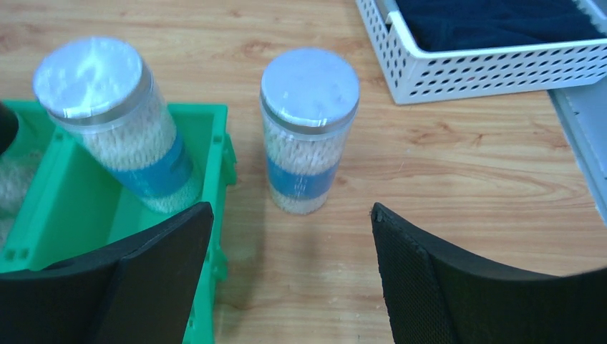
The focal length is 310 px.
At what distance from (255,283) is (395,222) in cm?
18.7

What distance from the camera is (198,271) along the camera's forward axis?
133mm

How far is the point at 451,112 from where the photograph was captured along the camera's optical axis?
0.358m

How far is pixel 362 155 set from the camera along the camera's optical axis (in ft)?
1.073

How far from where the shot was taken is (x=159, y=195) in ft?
0.813

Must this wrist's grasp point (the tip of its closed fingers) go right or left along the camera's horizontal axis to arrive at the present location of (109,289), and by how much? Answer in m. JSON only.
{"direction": "left", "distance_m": 0.041}

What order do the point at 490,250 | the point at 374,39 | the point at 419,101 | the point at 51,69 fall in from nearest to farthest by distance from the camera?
1. the point at 51,69
2. the point at 490,250
3. the point at 419,101
4. the point at 374,39

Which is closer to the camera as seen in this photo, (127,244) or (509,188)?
(127,244)

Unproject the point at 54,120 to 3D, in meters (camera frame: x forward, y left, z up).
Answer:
(0.165, 0.133, 0.027)

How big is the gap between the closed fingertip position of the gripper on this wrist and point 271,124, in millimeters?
55

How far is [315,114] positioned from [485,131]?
0.902ft

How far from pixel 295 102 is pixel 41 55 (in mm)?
388

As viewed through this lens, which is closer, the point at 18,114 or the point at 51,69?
the point at 51,69

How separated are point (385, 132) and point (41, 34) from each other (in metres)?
0.444

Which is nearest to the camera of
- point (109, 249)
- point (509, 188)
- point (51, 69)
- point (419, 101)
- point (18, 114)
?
point (109, 249)

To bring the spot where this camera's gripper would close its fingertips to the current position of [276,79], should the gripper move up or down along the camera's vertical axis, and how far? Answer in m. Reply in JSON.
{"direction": "up", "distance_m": 0.071}

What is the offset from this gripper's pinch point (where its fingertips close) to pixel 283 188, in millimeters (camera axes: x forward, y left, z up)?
(98, 8, 5)

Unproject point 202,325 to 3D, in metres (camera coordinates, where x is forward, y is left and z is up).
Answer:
(0.203, 0.066, -0.103)

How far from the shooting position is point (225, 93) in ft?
1.171

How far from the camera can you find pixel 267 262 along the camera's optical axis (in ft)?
0.898

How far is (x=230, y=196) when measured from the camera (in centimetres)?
30.0

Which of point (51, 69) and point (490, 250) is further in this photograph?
point (490, 250)

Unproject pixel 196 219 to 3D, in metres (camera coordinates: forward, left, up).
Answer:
(0.131, 0.045, -0.021)

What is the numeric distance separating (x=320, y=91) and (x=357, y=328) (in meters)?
0.196

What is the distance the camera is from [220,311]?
25.4 cm

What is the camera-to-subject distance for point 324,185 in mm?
243

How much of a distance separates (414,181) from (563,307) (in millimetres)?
286
